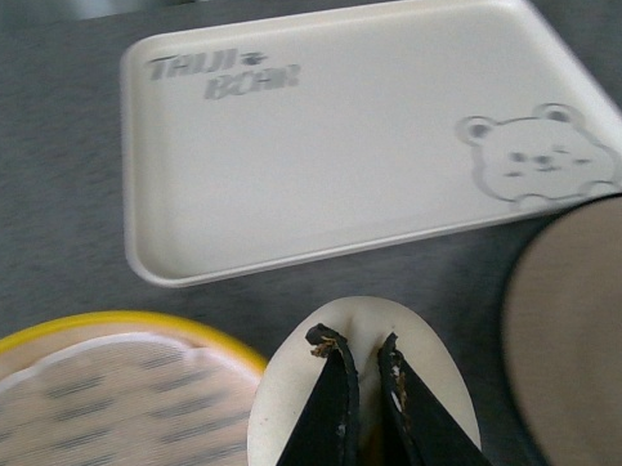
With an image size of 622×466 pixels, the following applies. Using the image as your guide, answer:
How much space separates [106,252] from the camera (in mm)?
330

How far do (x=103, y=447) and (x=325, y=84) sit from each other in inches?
12.92

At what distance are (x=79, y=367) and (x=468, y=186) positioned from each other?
276 millimetres

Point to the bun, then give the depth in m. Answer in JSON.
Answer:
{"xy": [287, 391], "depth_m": 0.099}

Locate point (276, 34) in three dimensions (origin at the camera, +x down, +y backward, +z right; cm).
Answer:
(-18.6, -48.9, -3.3)

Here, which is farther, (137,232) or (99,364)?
(137,232)

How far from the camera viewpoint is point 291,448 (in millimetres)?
69

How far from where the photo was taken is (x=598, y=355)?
0.275 metres

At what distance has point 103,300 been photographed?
12.12 inches

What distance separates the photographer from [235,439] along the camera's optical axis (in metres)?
0.238

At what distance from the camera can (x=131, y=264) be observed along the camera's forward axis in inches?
12.58

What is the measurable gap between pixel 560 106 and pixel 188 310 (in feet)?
1.104

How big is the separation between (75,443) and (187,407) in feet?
0.180

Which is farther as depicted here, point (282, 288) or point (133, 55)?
point (133, 55)

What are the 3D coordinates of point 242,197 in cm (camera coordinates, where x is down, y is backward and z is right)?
(-2.4, -36.0, -4.8)

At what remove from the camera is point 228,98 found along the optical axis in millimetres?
435

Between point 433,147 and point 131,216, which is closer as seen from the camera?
point 131,216

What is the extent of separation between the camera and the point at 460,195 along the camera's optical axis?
0.364 m
